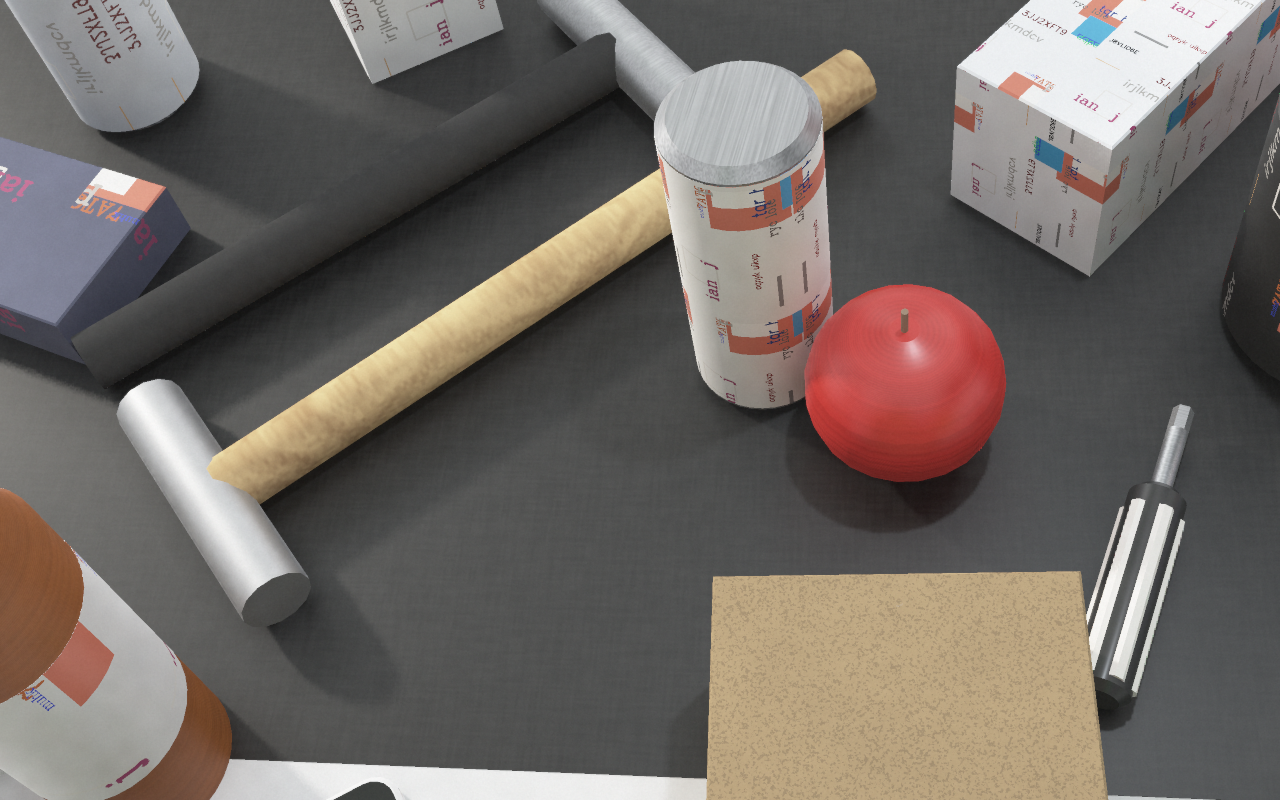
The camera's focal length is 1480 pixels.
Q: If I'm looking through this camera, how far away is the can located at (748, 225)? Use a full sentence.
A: The estimated depth of the can located at (748, 225) from the camera is 46.8 centimeters.
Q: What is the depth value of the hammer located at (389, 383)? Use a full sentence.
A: Relative to the camera, the hammer located at (389, 383) sits at a depth of 56.4 centimeters.
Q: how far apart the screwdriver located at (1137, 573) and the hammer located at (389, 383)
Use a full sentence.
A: The actual distance between the screwdriver located at (1137, 573) and the hammer located at (389, 383) is close to 27.7 centimeters.
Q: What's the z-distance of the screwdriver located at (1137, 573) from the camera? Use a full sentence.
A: Along the camera's viewing axis, the screwdriver located at (1137, 573) is 48.2 centimeters out.
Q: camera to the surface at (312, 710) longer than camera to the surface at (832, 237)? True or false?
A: False
